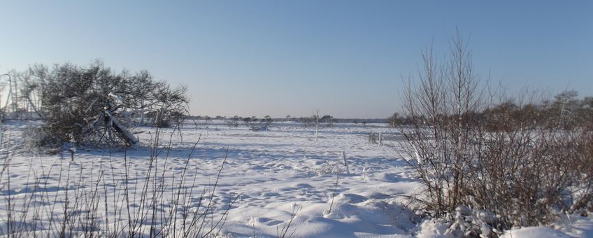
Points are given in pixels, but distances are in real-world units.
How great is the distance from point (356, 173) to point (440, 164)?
208 inches

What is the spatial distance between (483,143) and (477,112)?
46 cm

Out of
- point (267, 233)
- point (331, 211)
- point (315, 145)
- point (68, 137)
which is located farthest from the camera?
point (315, 145)

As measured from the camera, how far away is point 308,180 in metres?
8.37

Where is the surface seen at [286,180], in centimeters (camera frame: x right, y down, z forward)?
(-27, 165, 852)

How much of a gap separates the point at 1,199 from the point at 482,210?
290 inches

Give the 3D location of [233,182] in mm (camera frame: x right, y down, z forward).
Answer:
(-1566, 1584, 7914)

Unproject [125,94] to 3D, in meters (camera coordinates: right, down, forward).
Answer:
(-7.85, -1.14, 14.52)

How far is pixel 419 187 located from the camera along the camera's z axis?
5590mm

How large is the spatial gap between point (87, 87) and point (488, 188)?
635 inches

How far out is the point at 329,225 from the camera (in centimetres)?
398

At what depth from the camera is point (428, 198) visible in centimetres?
479

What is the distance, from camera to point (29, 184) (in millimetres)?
6391

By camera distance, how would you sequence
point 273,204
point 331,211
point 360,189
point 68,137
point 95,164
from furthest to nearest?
point 68,137, point 95,164, point 360,189, point 273,204, point 331,211

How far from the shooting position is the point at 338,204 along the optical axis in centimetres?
482

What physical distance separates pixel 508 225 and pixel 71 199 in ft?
21.5

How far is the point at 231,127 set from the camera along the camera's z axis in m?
48.2

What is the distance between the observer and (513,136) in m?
4.13

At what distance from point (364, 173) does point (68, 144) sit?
12.3 meters

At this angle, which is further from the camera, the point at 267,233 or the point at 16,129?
the point at 16,129

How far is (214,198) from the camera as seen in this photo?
6078mm

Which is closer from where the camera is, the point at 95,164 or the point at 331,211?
the point at 331,211

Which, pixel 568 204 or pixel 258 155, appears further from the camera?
pixel 258 155
